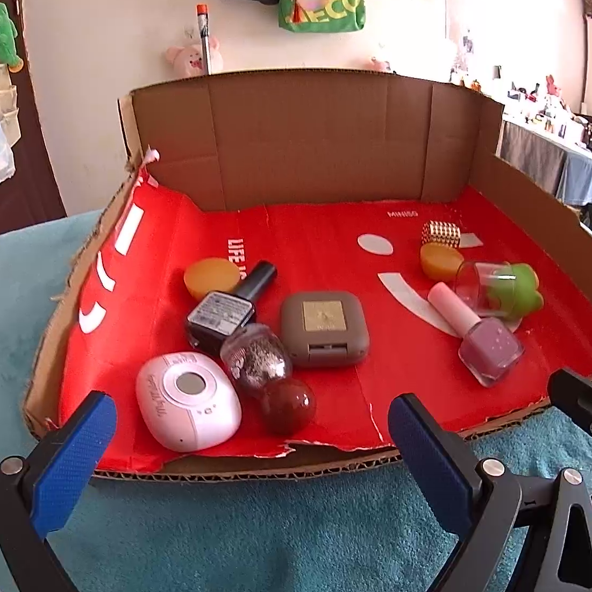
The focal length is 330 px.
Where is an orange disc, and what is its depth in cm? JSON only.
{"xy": [211, 275], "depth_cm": 22.0}
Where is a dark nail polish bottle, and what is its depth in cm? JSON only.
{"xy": [227, 307], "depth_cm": 19.1}
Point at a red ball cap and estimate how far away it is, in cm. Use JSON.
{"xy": [288, 407], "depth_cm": 14.3}
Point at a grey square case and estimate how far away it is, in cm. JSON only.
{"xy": [324, 326], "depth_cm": 17.6}
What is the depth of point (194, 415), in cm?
13.4
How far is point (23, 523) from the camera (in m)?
0.045
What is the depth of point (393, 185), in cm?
31.1
